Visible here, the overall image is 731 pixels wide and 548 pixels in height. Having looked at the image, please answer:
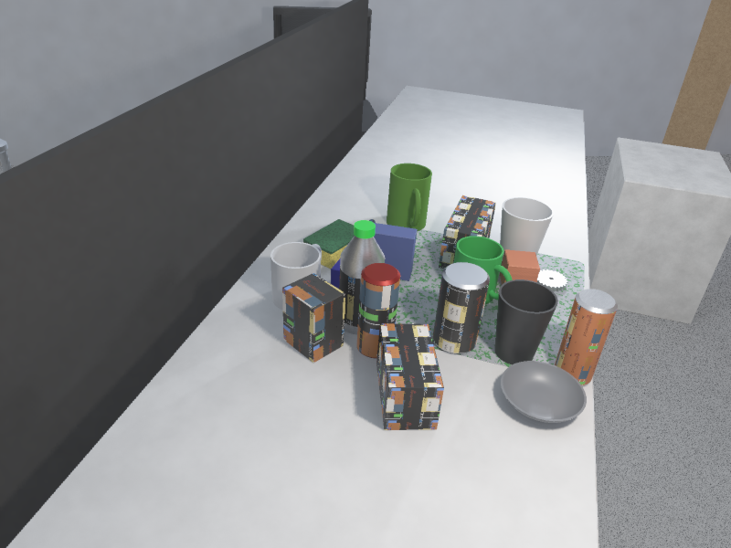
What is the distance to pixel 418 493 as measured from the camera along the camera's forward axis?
67.5cm

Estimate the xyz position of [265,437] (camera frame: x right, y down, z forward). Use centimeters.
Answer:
(-12.2, 19.9, 72.9)

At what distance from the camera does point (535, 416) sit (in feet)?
2.459

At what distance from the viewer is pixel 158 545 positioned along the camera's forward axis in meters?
0.606

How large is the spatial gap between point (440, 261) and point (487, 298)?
0.123 metres

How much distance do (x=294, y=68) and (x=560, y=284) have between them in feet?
2.716

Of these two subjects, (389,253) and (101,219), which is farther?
(389,253)

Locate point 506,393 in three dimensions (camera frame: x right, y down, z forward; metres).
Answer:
(0.186, 0.157, 0.792)

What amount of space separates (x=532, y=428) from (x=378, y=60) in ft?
8.680

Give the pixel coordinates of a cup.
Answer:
(522, 228)

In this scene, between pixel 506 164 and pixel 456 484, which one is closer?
pixel 456 484

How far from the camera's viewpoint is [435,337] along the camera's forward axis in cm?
88.4

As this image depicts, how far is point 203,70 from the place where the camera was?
9.690ft

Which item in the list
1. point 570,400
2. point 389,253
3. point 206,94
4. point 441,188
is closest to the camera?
point 570,400

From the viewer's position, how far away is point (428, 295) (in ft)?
3.270

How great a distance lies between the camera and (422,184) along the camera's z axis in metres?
1.121

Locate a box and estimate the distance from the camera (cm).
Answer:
[313, 317], 79.8 cm

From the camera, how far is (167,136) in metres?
0.985

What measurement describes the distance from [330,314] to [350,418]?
14.4cm
